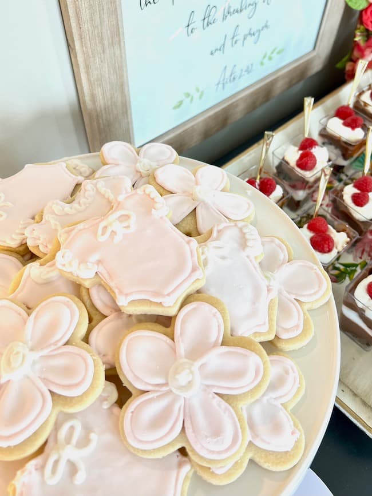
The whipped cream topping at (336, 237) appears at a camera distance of 55.3cm.
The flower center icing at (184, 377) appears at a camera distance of 34.6cm.
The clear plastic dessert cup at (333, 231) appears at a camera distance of 55.6cm.
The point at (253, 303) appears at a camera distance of 37.1cm.
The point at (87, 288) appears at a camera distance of 37.0cm.
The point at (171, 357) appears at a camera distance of 35.4cm.
